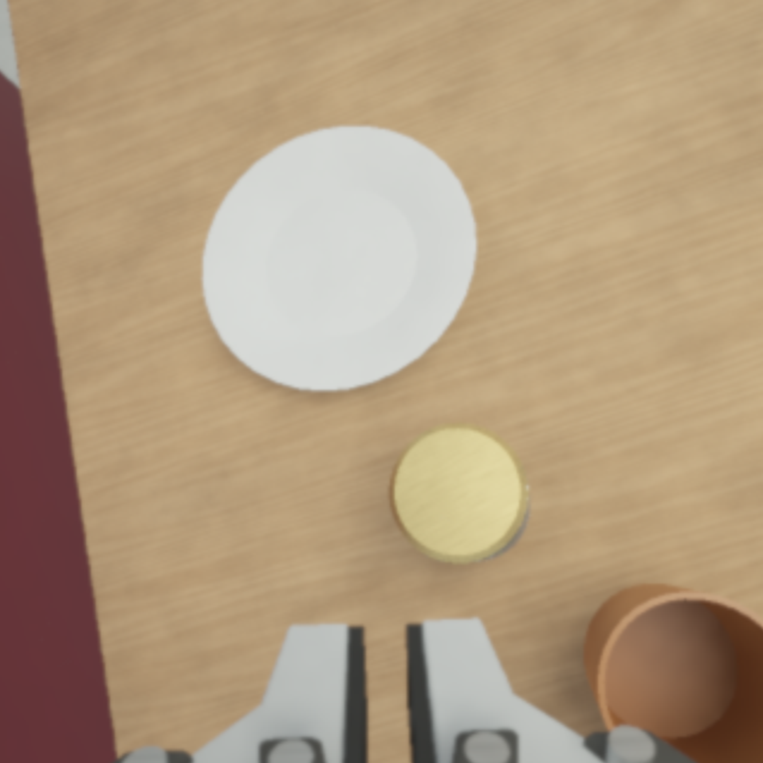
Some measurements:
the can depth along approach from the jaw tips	237 mm
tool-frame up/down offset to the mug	236 mm down
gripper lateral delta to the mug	194 mm to the right
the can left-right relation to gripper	right
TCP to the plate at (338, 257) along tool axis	449 mm
